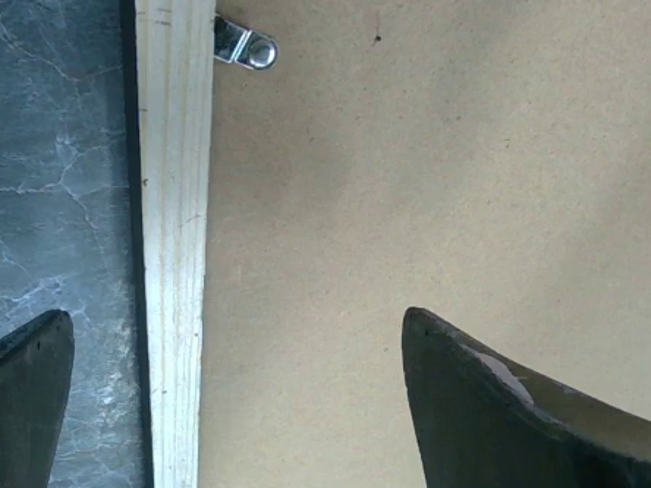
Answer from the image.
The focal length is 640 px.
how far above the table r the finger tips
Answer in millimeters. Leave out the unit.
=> 32
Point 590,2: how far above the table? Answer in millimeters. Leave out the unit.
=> 0
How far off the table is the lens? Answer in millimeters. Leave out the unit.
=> 134
